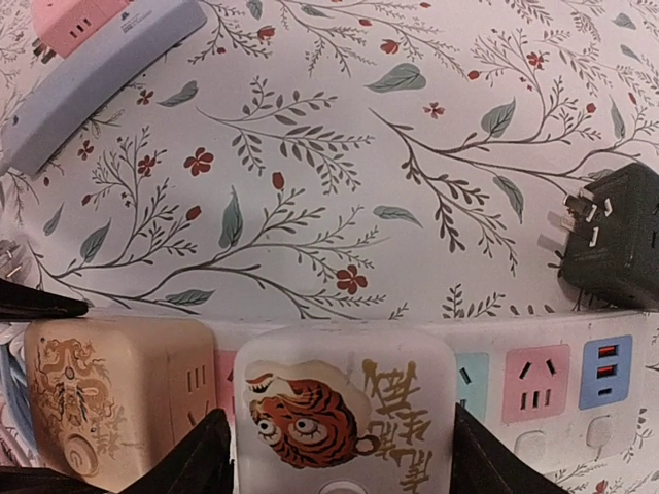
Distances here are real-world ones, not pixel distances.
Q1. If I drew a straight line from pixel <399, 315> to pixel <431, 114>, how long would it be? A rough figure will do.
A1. 0.11 meters.

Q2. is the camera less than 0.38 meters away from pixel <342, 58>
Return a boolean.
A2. True

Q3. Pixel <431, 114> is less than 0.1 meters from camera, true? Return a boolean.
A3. False

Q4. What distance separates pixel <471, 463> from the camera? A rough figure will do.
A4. 0.07 meters.

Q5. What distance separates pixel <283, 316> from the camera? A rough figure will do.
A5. 0.17 meters.

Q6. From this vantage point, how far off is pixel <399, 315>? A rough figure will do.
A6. 0.17 meters.

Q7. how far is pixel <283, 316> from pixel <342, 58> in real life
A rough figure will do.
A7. 0.15 meters.

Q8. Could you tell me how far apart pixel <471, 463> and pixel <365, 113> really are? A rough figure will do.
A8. 0.17 meters.

